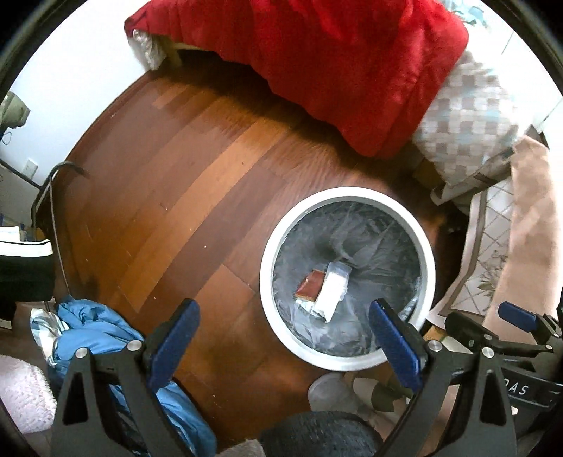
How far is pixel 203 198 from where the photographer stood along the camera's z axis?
0.599 metres

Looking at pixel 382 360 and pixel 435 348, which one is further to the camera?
pixel 382 360

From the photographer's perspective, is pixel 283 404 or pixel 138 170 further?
pixel 138 170

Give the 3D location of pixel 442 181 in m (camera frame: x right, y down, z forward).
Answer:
(0.473, -0.171, 0.501)

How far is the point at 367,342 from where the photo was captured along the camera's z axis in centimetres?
28.1

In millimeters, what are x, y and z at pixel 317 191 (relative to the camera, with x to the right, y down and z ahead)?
(94, -133, 589)

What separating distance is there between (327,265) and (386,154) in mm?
340

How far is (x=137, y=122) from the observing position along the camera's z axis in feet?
2.361

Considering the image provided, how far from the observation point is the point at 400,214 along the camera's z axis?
0.905ft

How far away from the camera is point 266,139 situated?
2.105 feet

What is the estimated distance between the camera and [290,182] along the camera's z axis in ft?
1.966

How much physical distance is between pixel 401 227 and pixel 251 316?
400 mm

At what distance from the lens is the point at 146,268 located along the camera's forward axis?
55.2 cm

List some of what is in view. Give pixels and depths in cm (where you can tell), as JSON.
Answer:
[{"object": "checkered cushion", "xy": [468, 116]}, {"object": "white plastic container", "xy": [333, 286], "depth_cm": 47.6}, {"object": "red blanket", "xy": [335, 62], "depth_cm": 35.8}, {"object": "red-brown packet", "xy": [310, 283], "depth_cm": 48.8}, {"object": "round white trash bin", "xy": [267, 252], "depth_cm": 26.7}]

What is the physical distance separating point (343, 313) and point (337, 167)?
0.414m

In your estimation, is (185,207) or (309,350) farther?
(185,207)

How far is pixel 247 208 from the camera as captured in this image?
0.584 m

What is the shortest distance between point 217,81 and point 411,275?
101.6 cm
